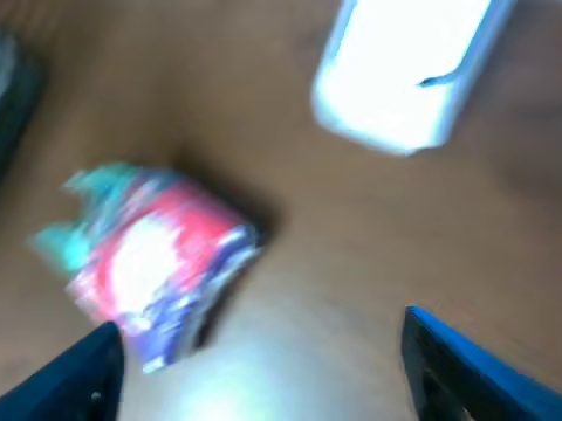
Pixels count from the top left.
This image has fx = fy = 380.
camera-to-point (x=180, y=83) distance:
39.7 centimeters
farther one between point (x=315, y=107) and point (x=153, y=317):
point (x=315, y=107)
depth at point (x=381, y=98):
26.9 centimeters
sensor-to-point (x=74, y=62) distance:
44.9 centimeters
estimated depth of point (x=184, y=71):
39.8 centimeters
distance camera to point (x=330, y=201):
33.2 centimeters
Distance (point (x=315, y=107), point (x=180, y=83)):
15.2 centimeters
